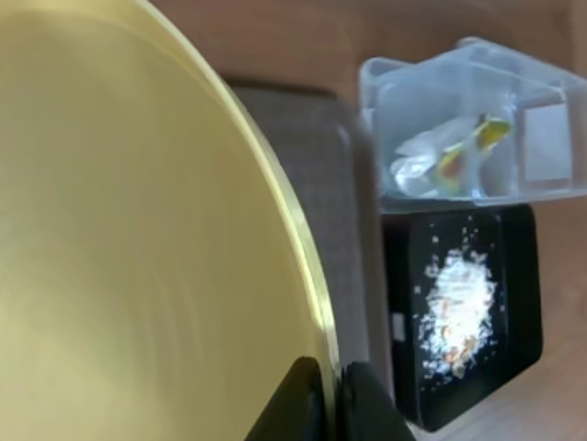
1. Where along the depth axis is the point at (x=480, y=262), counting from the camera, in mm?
597 mm
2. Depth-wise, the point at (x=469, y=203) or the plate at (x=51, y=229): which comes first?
the plate at (x=51, y=229)
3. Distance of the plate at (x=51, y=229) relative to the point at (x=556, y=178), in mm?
603 mm
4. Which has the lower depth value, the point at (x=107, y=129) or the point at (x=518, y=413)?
the point at (x=107, y=129)
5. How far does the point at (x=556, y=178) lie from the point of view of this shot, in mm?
621 mm
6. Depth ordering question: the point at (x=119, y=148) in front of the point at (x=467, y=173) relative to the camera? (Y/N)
Y
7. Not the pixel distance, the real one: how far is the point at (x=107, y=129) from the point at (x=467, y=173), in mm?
424 mm
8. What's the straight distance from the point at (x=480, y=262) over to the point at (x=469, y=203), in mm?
76 mm
